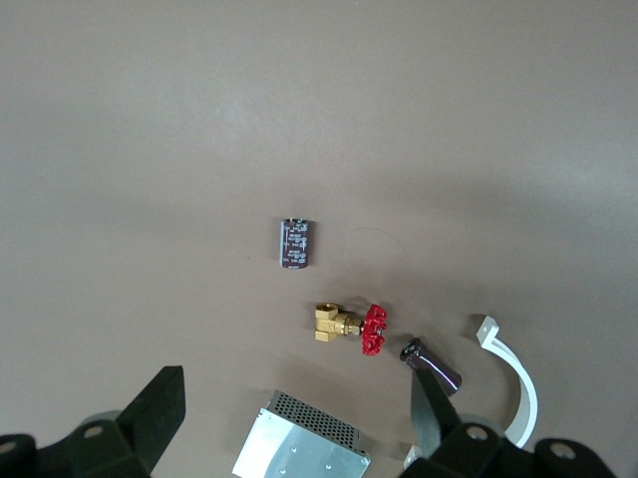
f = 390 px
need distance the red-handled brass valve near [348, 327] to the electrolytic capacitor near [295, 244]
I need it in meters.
I get 0.100 m.
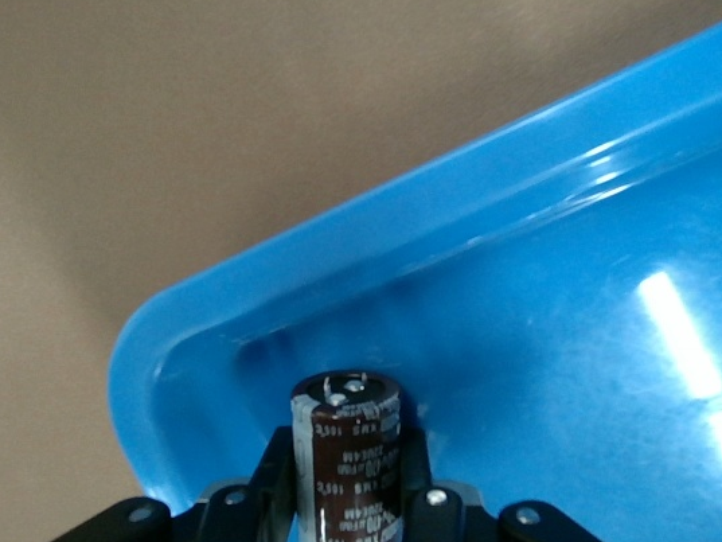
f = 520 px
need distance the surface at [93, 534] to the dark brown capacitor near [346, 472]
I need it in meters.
I get 0.057 m.
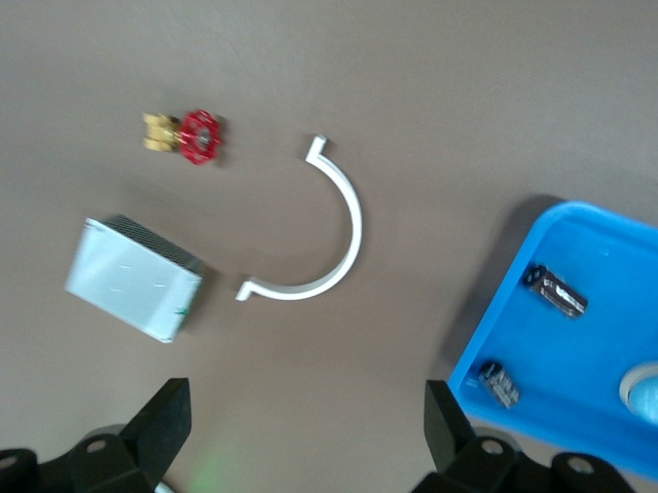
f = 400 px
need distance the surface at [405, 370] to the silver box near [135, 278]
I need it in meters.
I get 0.328 m.
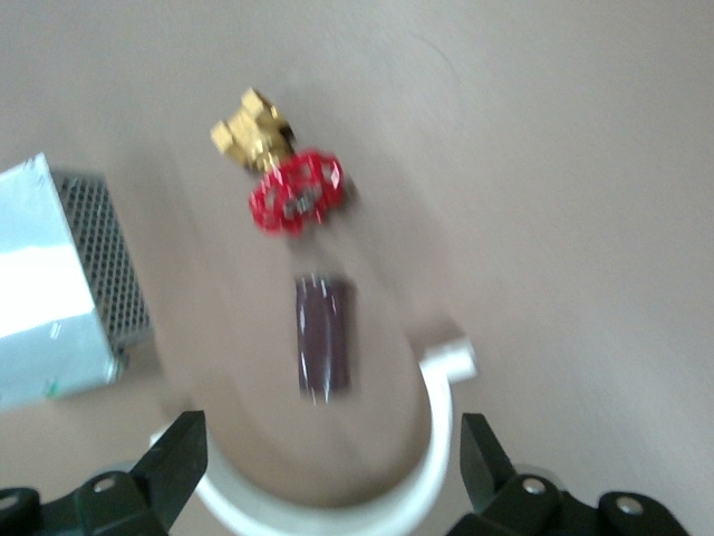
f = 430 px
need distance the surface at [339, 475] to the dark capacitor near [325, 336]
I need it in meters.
I get 0.095 m.
